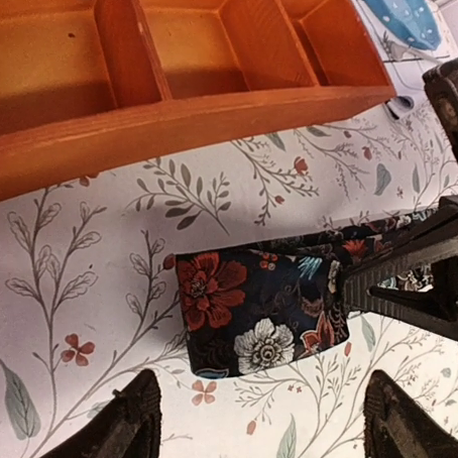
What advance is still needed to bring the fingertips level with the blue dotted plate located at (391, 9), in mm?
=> Close to 323 mm.
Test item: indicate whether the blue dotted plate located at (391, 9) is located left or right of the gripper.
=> From what I can see, right.
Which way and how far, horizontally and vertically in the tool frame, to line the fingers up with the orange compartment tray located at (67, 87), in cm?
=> You'd move 9.0 cm left and 8.2 cm up.
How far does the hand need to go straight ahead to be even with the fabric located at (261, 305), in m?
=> Approximately 0.036 m.
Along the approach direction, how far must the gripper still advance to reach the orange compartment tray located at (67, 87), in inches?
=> Around 3.3 in forward.
